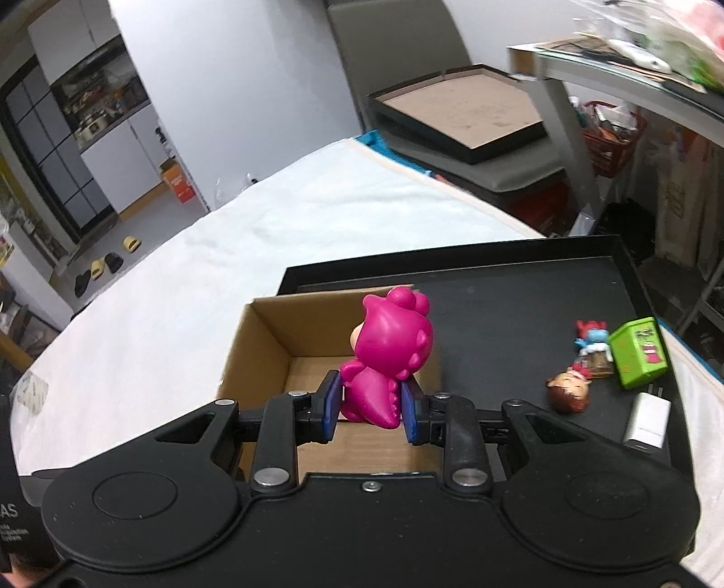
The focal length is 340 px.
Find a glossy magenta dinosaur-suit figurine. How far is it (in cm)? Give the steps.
Pixel: (393, 342)
Endpoints: (364, 421), (409, 288)
Apparent span = sqrt((409 - 364)^2 + (421 - 288)^2) = 140 px
True span: about 5.5 cm
Depth = focal length * true span / apparent span = 340 * 5.5 / 140 = 13.4 cm
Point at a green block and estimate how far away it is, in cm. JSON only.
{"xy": [639, 358], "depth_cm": 21.7}
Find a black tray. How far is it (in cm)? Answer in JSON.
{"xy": [509, 303], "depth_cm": 33.7}
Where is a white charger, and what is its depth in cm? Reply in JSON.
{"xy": [645, 433], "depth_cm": 19.9}
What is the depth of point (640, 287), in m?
0.27
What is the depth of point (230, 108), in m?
1.28
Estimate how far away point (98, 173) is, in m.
1.87
